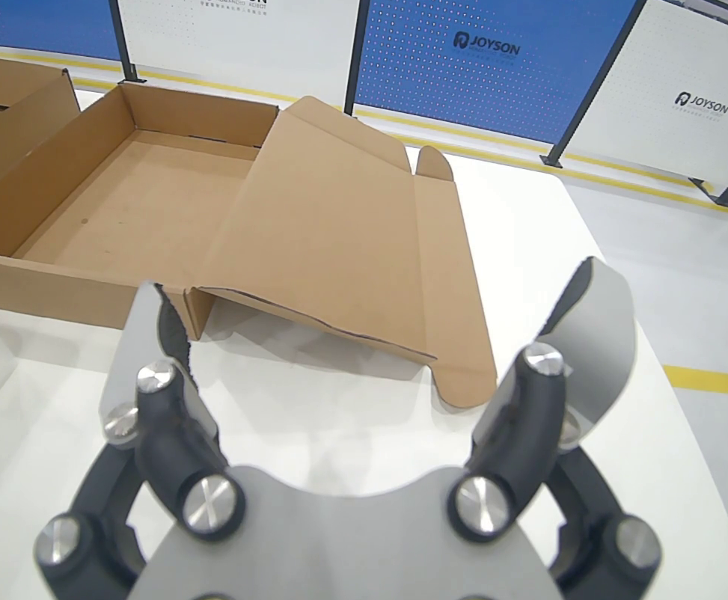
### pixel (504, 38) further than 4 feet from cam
Yes.

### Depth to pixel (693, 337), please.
Approx. 5.1 feet.

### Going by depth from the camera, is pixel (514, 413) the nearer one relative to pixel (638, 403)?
Yes.

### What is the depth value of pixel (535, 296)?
Approx. 1.3 feet.

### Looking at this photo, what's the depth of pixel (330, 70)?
Approx. 7.0 feet.

